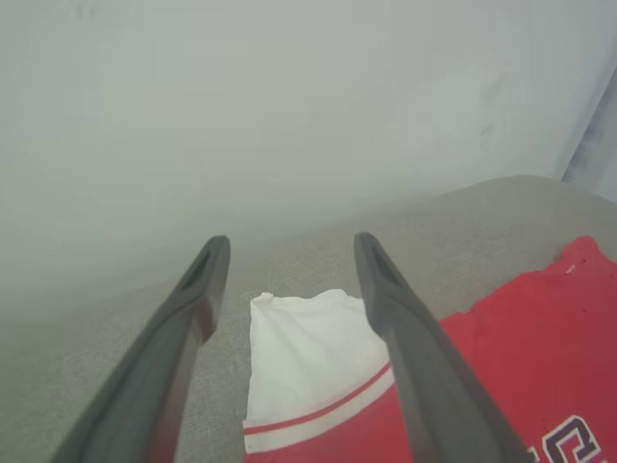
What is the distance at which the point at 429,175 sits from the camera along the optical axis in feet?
2.305

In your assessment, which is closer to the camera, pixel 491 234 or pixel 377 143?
pixel 491 234

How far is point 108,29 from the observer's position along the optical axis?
0.333 meters

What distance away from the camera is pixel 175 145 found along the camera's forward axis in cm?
43.0

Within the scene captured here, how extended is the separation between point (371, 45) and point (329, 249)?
0.335 m

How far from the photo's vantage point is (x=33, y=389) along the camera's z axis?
0.790 feet

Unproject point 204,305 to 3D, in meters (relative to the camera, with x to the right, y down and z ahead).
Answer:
(-0.026, 0.019, 0.081)

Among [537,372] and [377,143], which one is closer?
[537,372]

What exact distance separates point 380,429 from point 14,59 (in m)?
0.488

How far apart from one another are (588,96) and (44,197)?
130.3 centimetres

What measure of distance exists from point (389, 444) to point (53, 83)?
0.475 metres

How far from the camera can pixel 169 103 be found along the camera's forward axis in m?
0.400

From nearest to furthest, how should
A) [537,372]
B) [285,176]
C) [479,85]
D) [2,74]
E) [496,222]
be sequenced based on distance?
[537,372], [2,74], [496,222], [285,176], [479,85]

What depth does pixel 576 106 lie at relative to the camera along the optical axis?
865mm

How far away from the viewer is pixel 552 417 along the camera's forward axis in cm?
21.6

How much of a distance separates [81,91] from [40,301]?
324 mm

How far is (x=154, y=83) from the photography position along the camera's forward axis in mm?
381

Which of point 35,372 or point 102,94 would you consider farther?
point 102,94

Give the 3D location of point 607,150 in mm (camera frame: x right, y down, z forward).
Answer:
(965, -261, 966)

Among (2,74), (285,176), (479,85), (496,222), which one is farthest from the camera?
(479,85)

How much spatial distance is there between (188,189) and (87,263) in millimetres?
188

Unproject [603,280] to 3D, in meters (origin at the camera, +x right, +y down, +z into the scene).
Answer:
(0.313, 0.052, 0.324)

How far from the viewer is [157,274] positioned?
1.715 ft
